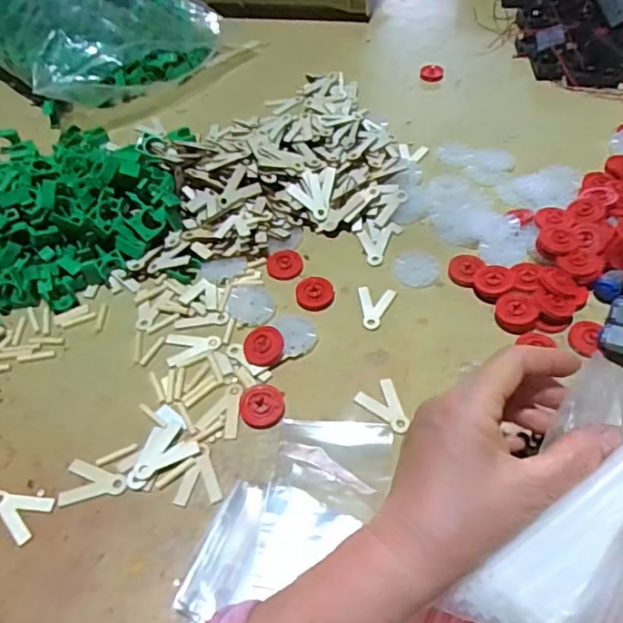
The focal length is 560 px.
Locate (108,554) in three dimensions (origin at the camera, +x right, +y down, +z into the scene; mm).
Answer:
(-128, 154, 357)

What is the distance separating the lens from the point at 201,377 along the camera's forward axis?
1.436 feet

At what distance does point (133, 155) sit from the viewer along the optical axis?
0.553m

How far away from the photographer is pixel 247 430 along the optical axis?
408 mm

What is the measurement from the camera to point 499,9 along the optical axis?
777 millimetres

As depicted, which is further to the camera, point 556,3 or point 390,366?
point 556,3

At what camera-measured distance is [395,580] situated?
0.835ft

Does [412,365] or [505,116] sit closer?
[412,365]

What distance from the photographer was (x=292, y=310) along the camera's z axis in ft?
1.563

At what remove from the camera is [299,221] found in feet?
1.734

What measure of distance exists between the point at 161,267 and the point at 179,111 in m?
0.258

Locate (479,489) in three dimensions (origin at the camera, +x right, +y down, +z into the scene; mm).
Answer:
(79, 84, 266)

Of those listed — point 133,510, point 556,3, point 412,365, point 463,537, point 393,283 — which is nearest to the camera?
point 463,537

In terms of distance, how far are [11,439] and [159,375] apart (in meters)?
0.114

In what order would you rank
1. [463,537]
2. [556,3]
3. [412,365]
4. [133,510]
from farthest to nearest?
[556,3]
[412,365]
[133,510]
[463,537]

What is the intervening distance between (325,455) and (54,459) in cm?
19.4

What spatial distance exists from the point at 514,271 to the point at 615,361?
103mm

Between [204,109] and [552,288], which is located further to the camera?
[204,109]

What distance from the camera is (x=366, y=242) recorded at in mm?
519

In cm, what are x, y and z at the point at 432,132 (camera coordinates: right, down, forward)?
(13.6, -20.1, 63.1)

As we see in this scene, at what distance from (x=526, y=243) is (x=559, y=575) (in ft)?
0.993

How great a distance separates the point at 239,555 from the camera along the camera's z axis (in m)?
0.346

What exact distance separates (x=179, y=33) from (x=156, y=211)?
1.074 feet
